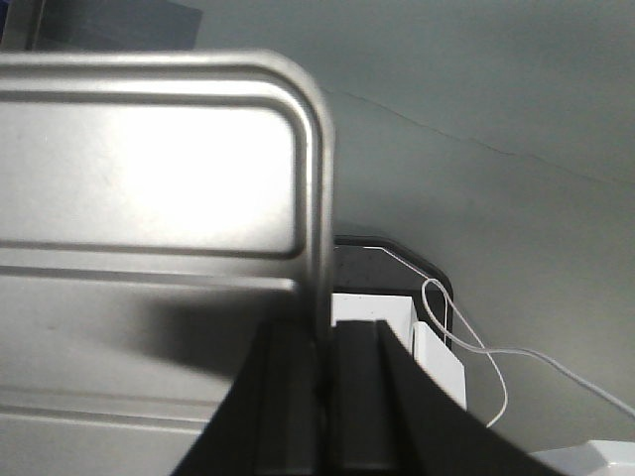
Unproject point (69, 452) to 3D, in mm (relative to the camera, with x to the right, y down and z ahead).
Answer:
(-74, 69, 148)

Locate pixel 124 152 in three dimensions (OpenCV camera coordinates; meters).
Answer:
(-0.048, -0.017, 0.121)

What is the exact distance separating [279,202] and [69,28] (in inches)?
60.90

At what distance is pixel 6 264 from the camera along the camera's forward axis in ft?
0.436

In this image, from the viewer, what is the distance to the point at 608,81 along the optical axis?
1.018 meters

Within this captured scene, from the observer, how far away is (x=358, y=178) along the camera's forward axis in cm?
98.4

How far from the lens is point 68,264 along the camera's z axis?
5.10 inches

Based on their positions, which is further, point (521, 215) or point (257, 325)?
point (521, 215)

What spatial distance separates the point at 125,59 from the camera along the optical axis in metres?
0.114

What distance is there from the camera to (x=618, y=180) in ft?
3.240

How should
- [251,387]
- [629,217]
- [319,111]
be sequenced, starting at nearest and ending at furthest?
[251,387] → [319,111] → [629,217]

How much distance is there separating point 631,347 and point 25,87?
94.6cm

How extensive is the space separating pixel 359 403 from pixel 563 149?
0.972m

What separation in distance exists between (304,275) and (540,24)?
1.009m

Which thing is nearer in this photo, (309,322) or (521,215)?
(309,322)

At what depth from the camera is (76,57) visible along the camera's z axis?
115mm

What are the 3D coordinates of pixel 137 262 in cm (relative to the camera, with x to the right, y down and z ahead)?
(-4.6, 1.0, 12.6)

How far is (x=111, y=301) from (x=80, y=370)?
0.026 meters

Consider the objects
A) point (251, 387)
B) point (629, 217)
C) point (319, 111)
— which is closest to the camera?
point (251, 387)

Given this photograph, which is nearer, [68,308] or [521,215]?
[68,308]

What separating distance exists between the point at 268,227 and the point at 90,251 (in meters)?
0.047

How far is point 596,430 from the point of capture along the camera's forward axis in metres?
1.409

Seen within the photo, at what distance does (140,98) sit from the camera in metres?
0.119
